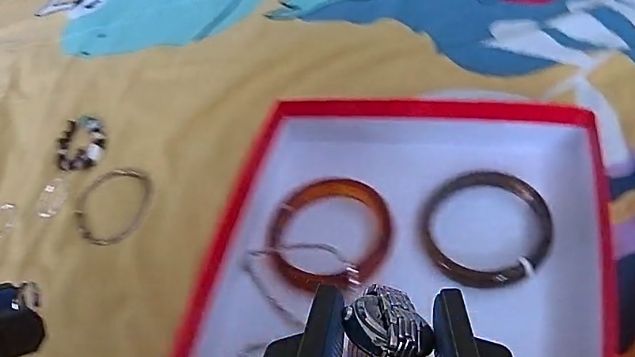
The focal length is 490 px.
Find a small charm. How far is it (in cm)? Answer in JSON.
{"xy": [383, 324], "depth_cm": 11.6}
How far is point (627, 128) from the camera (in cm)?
29.9
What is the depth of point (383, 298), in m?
0.124
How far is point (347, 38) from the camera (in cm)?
40.4
